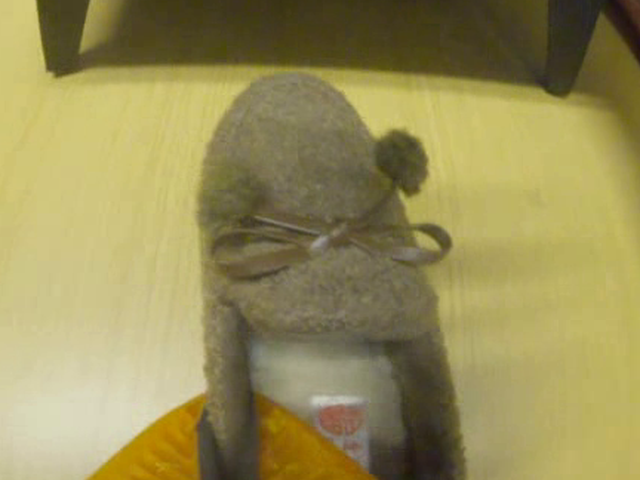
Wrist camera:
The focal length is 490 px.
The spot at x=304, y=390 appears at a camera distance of 153 mm.
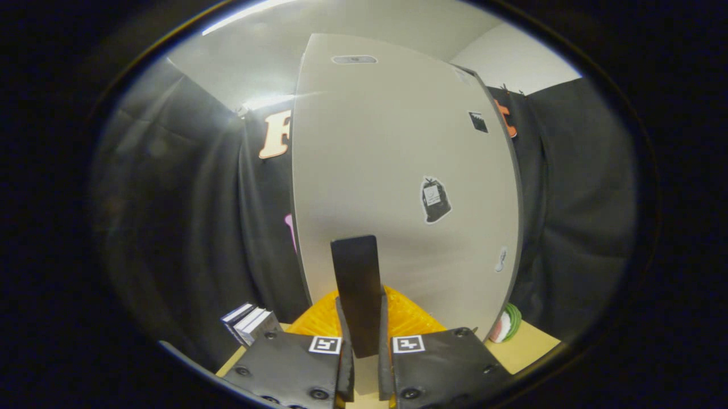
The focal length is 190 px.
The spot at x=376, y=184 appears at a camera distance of 153 mm.
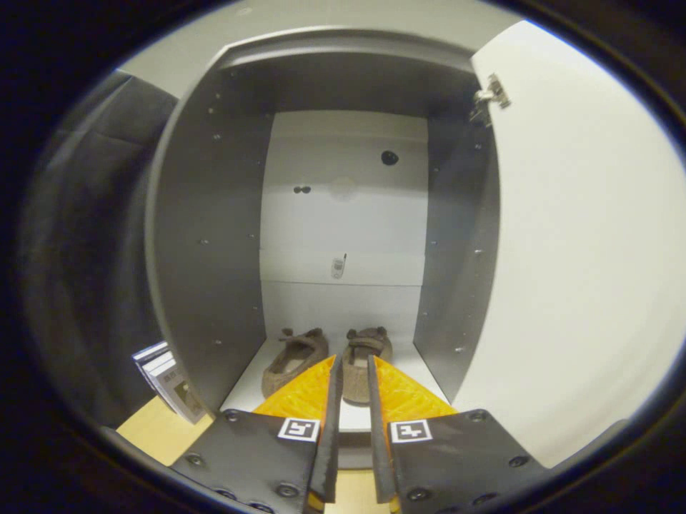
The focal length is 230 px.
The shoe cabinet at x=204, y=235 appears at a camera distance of 277 mm.
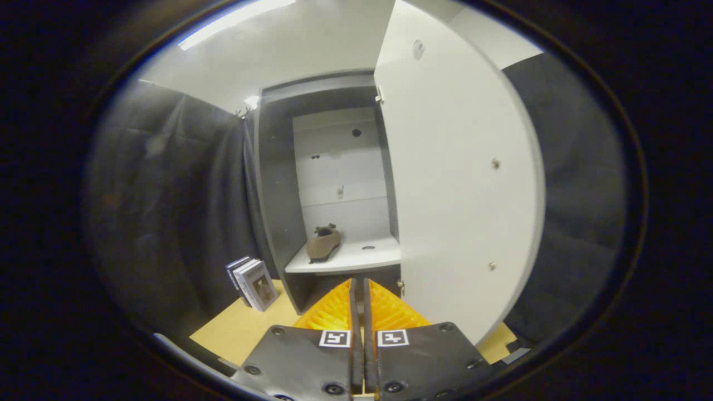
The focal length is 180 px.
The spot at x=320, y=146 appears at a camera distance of 624 mm.
